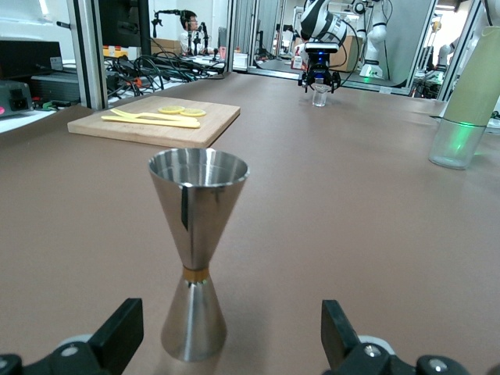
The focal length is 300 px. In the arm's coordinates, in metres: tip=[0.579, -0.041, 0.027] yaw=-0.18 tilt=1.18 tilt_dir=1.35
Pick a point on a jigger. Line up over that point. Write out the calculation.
Jigger: at (200, 214)
Spot straight below the gripper: (230, 352)
Offset right in the image ≈ -0.018 m
Offset up in the image ≈ -0.002 m
Image right, in the arm's axes = (cos(yaw), sin(yaw)) = (cos(-0.18), sin(-0.18)) = (0.984, -0.179)
Image up, in the arm's axes = (-sin(yaw), cos(yaw)) = (0.179, 0.984)
Move = offset right * image right + offset up * image up = -0.018 * (0.984, -0.179) + (-0.002) * (0.179, 0.984) = (-0.018, 0.001) m
New position = tip + move = (0.579, -0.041) + (-0.018, 0.001) = (0.561, -0.040) m
Distance to move = sqrt((-0.018)^2 + 0.001^2) = 0.018 m
Already lined up (within 0.02 m)? 0.018 < 0.02, so yes
